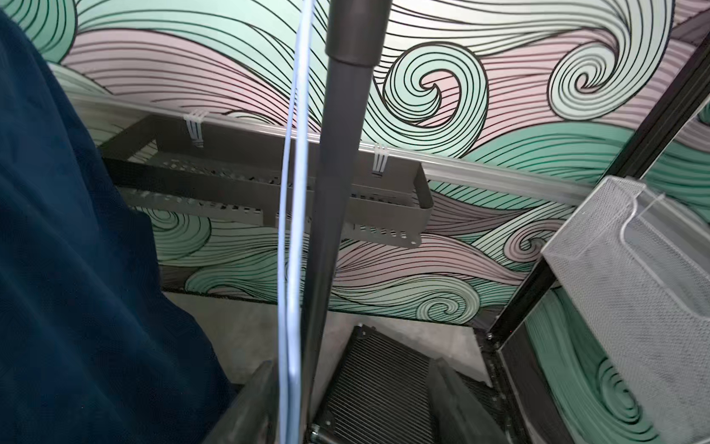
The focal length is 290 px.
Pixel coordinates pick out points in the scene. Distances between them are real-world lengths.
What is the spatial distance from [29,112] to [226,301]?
0.509m

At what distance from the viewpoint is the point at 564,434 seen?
1.740ft

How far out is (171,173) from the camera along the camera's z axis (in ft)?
1.047

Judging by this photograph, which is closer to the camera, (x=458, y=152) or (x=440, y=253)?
(x=458, y=152)

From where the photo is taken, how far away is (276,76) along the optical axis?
405 mm

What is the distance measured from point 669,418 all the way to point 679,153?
0.325m

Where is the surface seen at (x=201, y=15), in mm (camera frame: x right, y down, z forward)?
(-200, -251, 358)

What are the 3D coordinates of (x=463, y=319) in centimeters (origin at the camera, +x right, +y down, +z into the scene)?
(26.7, 22.3, 72.3)

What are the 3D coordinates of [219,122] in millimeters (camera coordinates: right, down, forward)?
(-202, -139, 417)

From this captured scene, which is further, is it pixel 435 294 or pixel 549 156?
pixel 435 294

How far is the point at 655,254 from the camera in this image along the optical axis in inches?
14.08

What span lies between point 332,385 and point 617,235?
1.549 ft

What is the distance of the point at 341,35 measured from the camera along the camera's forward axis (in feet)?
0.386

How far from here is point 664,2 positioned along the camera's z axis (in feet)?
1.152

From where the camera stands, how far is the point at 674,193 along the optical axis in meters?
0.411

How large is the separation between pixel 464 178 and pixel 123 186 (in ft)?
1.569

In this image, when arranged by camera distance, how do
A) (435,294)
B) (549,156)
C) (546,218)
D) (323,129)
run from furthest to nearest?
(435,294) > (546,218) > (549,156) > (323,129)

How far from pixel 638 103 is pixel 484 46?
248mm

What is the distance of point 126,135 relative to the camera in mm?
357

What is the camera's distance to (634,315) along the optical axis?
35.3 cm

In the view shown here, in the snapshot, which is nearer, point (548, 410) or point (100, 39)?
point (100, 39)

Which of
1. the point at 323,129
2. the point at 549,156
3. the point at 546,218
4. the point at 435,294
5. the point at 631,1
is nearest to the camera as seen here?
the point at 323,129

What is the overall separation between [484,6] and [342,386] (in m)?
0.570
